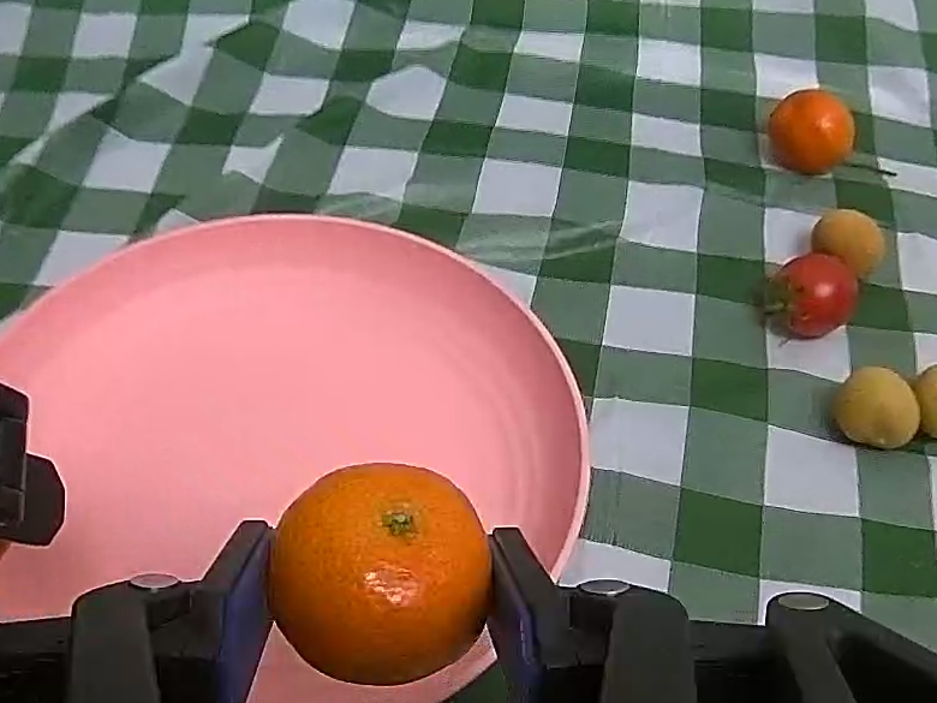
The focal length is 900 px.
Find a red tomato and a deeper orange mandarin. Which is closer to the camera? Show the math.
Red tomato: pixel (813, 295), depth ≈ 29.5 cm
Deeper orange mandarin: pixel (381, 573), depth ≈ 12.1 cm
Compare the depths: 12.1 < 29.5
Closer: deeper orange mandarin
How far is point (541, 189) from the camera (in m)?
0.362
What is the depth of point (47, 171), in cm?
37.1
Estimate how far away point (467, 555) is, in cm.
12.6
